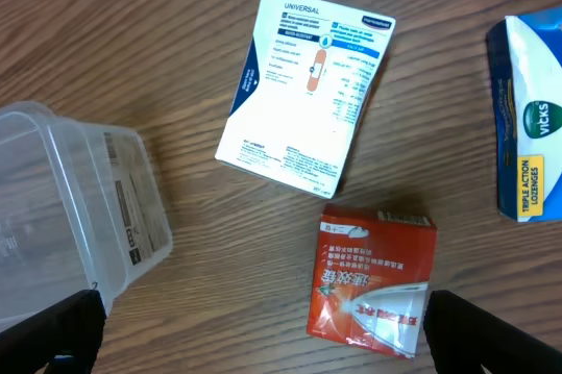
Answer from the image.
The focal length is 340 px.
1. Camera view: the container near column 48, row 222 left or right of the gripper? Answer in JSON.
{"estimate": "left"}
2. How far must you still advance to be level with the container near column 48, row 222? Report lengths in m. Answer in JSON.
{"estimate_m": 0.202}
